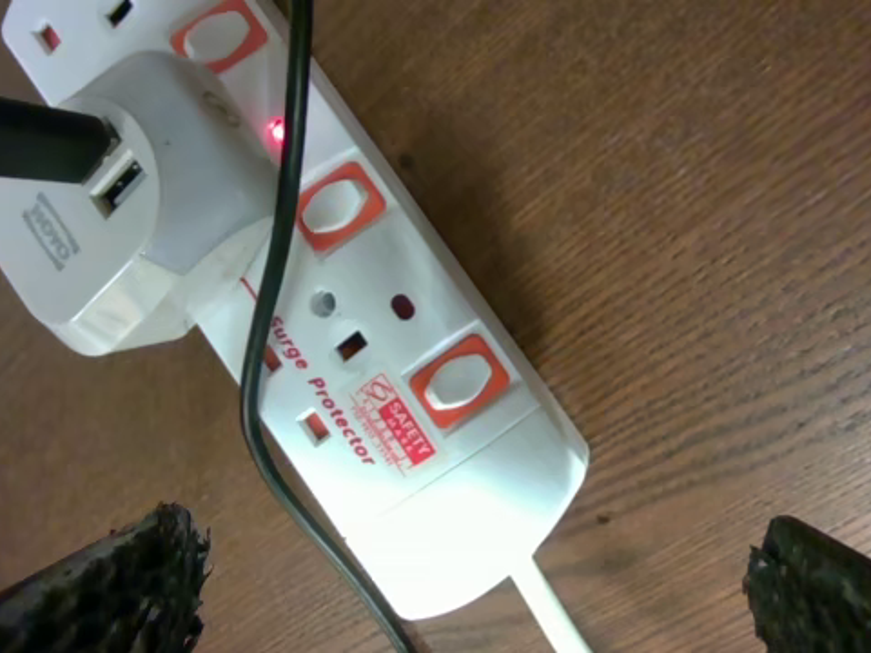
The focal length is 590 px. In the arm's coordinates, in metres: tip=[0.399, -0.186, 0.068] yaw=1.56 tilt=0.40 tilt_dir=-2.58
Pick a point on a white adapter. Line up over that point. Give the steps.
White adapter: at (122, 251)
Going straight down, the gripper lands at: (534, 439)
Error right in the picture ~ -0.087 m
Error up in the picture ~ 0.047 m
Picture right, in the arm's axes = (cos(yaw), sin(yaw)) = (cos(1.56), sin(1.56)) = (0.011, 1.000)
Picture up, in the arm's axes = (-sin(yaw), cos(yaw)) = (-1.000, 0.011)
Move = error right * picture right + error up * picture up = -0.087 * (0.011, 1.000) + 0.047 * (-1.000, 0.011) = (-0.048, -0.086) m
Target = tip + move = (0.399, -0.186) + (-0.048, -0.086) = (0.351, -0.272) m
Distance to move = sqrt((-0.048)**2 + (-0.086)**2) = 0.098 m
Lined up before moving (within 0.02 m)? 0.098 >= 0.02, so no
